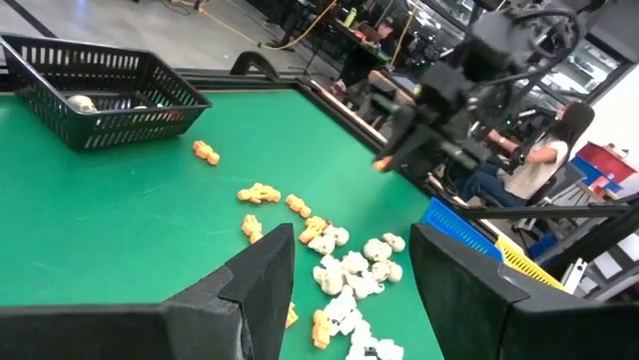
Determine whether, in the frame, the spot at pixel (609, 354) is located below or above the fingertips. below
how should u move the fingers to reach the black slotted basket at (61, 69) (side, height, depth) 264 mm to the left, then 52 mm up, then 232 mm forward
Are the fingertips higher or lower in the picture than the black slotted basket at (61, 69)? lower
